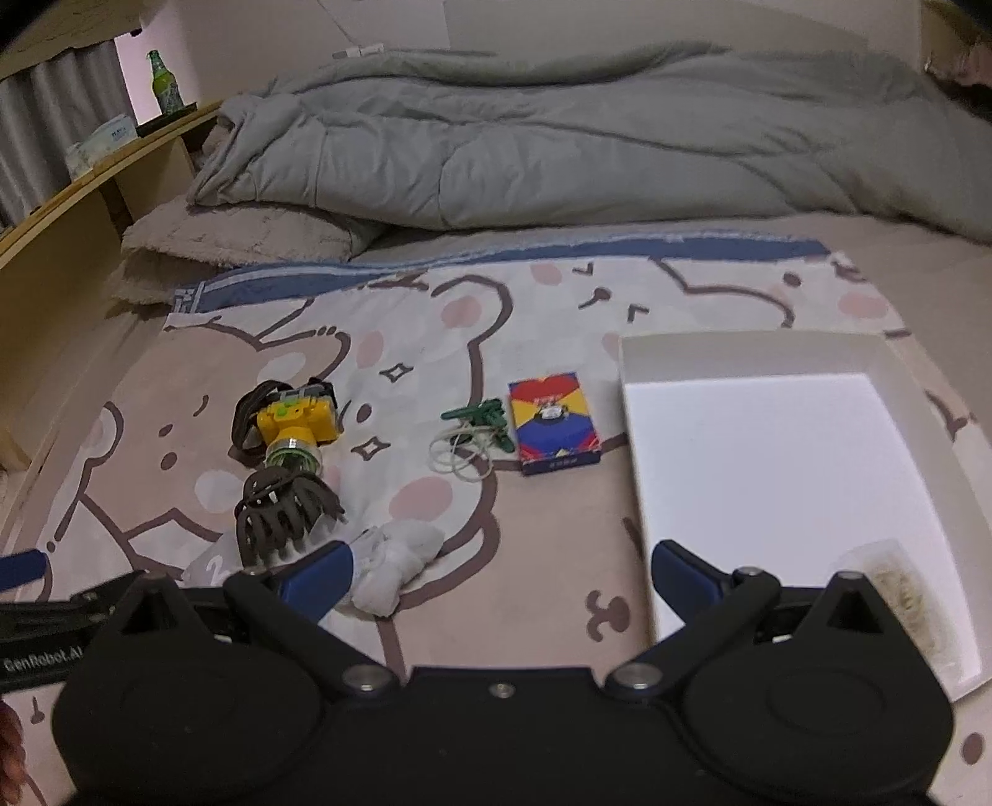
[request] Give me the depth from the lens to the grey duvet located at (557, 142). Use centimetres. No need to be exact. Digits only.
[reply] 60
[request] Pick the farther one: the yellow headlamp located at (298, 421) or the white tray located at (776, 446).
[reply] yellow headlamp
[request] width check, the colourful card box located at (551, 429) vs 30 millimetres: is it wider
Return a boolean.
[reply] true
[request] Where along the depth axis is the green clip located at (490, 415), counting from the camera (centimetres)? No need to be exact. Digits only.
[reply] 37
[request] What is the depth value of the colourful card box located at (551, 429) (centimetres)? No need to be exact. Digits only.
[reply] 35
